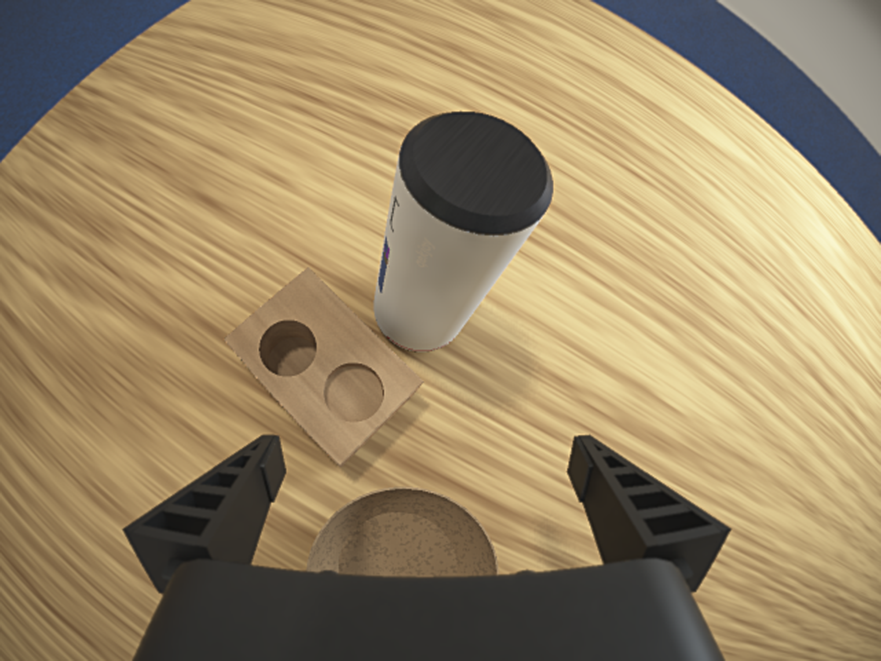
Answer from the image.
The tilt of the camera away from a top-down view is 22 deg.
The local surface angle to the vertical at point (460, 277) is 0 deg.
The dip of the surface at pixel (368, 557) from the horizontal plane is 0 deg.
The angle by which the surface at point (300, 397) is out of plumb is 90 deg.
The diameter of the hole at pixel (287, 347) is 0.029 m.
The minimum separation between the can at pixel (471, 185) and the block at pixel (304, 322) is 0.010 m.
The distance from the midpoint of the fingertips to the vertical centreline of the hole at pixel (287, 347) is 0.078 m.
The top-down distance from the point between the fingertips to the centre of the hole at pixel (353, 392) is 0.041 m.
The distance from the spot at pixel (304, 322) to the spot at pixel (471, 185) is 0.120 m.
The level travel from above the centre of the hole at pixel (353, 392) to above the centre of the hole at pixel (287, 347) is 0.039 m.
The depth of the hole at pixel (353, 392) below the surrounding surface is 0.006 m.
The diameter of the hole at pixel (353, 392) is 0.029 m.
